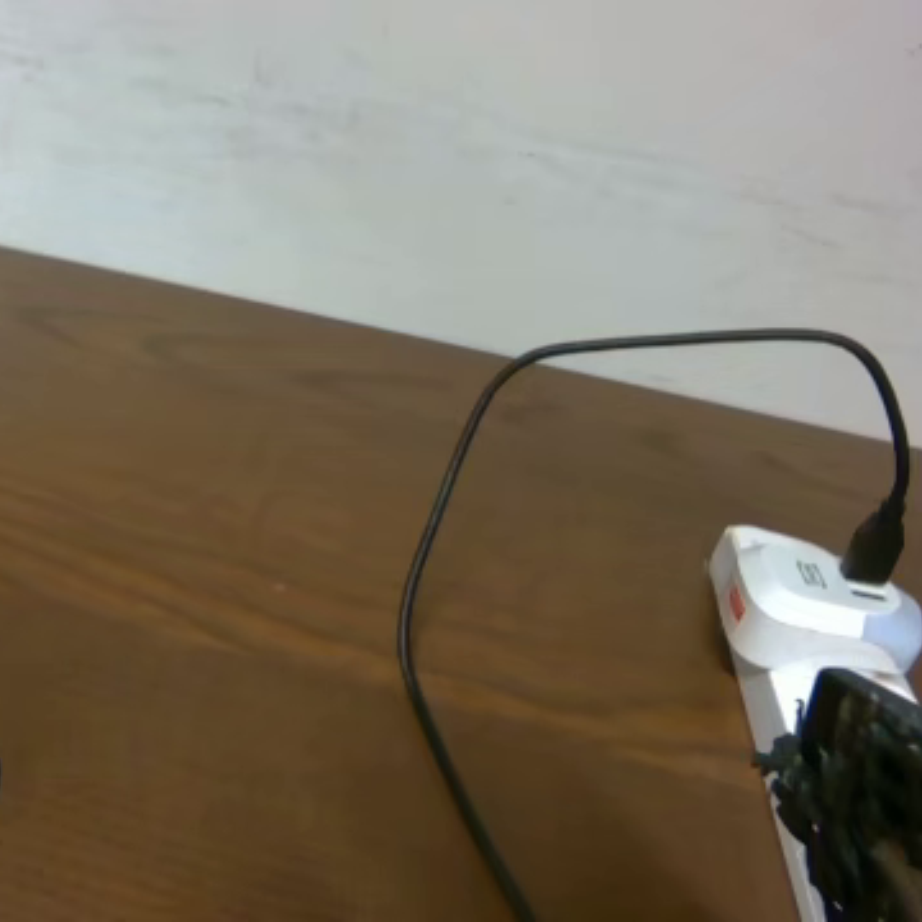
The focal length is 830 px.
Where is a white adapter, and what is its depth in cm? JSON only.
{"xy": [813, 623], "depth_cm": 31.9}
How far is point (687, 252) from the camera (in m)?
0.54
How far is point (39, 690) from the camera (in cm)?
29.6
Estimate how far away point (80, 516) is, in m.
0.38
